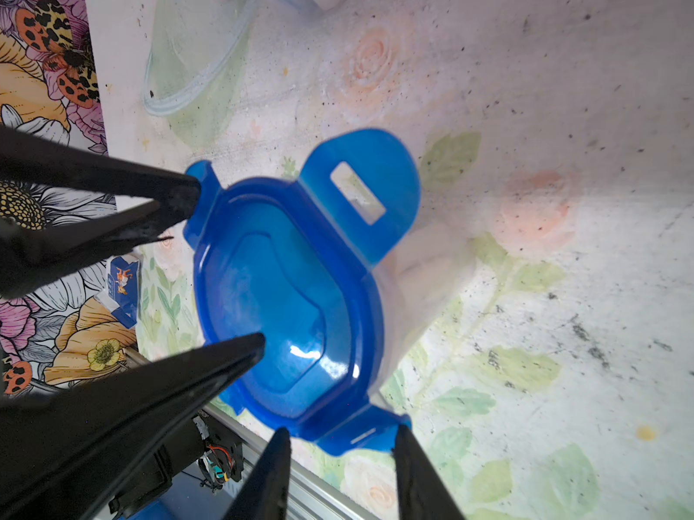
Could you tell me how far apart the spot at [617, 457] and the spot at [655, 224] really are?
a. 13 centimeters b. 8 centimeters
a. 13 centimeters
Could you tell me how far apart the spot at [74, 263] and the spot at [590, 158] really are?
a. 26 centimeters b. 16 centimeters
a. 26 centimeters
Could you tell me how far apart the spot at [433, 150] and the spot at [653, 272] really are?
a. 25 centimeters b. 14 centimeters c. 8 centimeters d. 45 centimeters
b. 14 centimeters
Depth to the spot at [653, 272], please.
a. 16 centimeters b. 32 centimeters c. 65 centimeters
a. 16 centimeters
How much further away from here is the spot at [617, 457] than the spot at [74, 263]?
a. 9 centimeters b. 6 centimeters
b. 6 centimeters
Give me the depth of the spot at [40, 245].
a. 5 centimeters b. 11 centimeters
b. 11 centimeters
